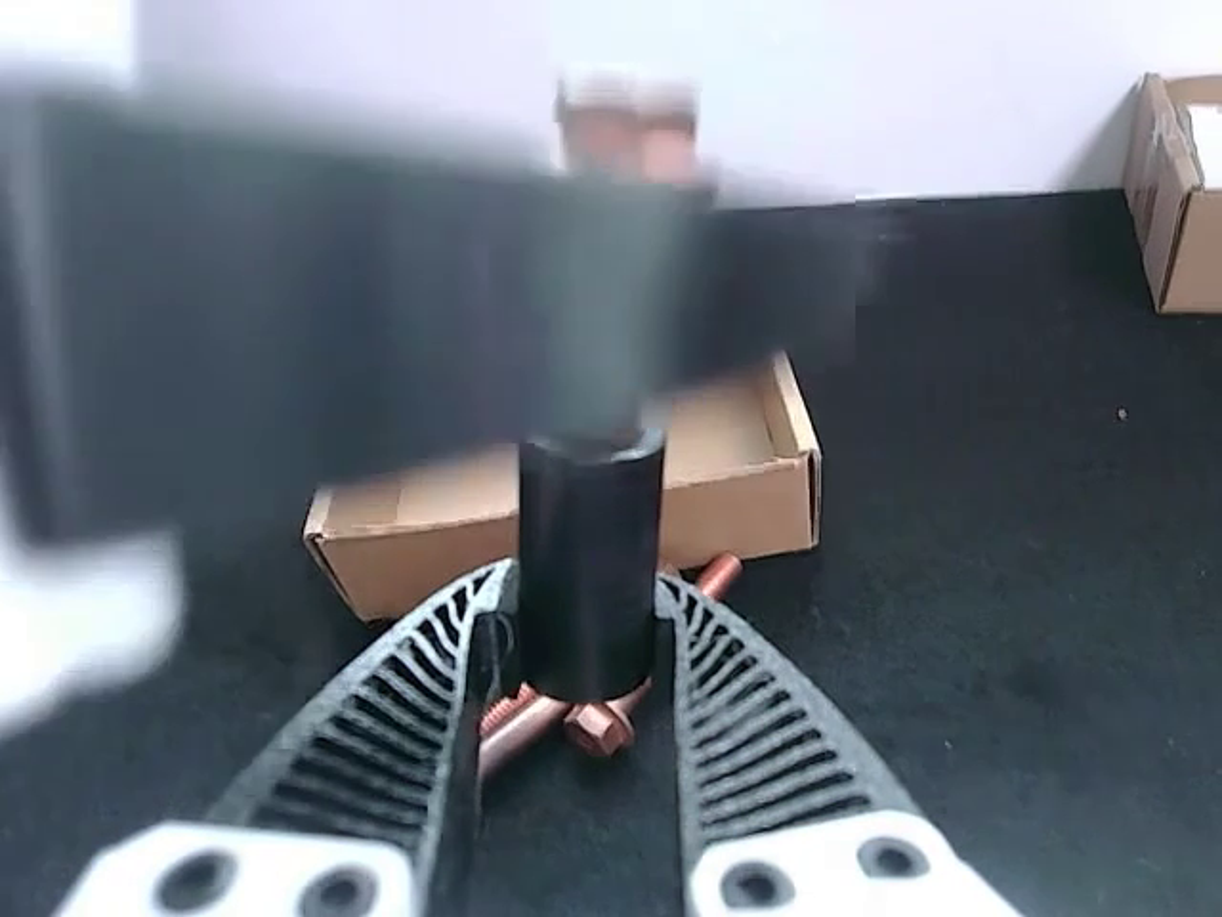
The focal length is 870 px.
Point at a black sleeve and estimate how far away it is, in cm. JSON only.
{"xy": [590, 554], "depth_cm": 11.5}
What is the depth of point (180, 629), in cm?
31.0
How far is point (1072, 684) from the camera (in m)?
0.224
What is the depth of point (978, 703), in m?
0.226
